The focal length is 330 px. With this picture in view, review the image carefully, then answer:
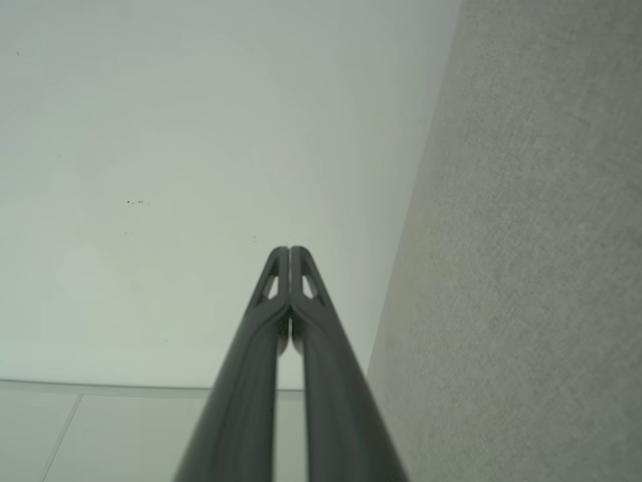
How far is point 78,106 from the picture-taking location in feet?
1.504

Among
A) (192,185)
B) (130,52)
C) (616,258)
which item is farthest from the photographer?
(192,185)

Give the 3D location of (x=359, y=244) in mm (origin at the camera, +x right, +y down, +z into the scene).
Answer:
(71, 7, 629)

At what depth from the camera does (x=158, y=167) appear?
0.520 metres

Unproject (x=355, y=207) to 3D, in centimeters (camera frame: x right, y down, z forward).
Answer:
(6.0, -5.9, 59.0)

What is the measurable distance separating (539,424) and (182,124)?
0.535 m

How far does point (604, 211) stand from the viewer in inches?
5.67

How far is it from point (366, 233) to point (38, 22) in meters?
0.602

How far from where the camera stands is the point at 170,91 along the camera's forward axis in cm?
46.7

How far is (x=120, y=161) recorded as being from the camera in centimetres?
50.6

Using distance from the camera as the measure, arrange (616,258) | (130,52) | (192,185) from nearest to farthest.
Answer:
(616,258) → (130,52) → (192,185)

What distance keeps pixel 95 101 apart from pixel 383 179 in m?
0.474

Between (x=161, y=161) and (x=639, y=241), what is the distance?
559 millimetres

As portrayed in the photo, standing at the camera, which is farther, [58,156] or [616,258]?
[58,156]

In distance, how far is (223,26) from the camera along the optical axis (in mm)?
437

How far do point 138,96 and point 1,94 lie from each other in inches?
8.45

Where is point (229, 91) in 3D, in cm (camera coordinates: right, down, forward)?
(-13.7, -22.6, 47.8)

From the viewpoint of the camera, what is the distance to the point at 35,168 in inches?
19.33

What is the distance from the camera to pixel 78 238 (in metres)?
0.563

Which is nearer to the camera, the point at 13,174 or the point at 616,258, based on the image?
the point at 616,258

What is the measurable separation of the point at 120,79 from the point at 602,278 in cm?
57.5

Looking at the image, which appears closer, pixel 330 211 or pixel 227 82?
pixel 227 82

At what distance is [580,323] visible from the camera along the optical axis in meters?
0.155
